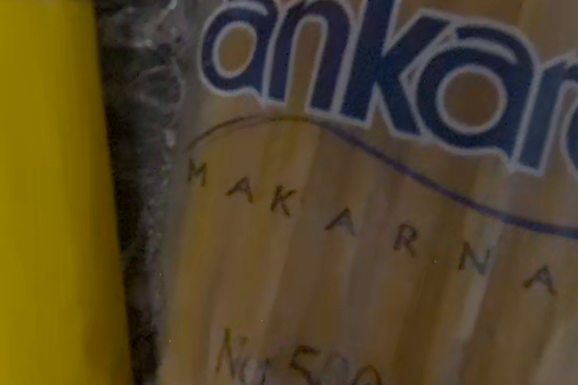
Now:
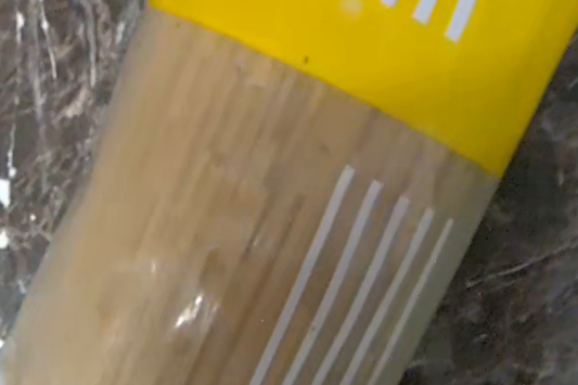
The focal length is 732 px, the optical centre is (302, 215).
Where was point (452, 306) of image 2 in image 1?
out of view
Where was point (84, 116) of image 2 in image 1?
hidden
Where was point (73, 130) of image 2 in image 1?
out of view
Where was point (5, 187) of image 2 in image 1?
out of view
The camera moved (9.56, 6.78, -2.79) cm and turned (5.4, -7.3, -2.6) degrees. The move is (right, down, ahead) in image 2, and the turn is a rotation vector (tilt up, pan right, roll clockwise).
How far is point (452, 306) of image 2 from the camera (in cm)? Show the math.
In image 1: out of view, so can't triangulate
Depth ≈ 15.8 cm
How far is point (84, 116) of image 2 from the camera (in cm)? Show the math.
In image 1: hidden, so can't triangulate
Depth ≈ 16.8 cm
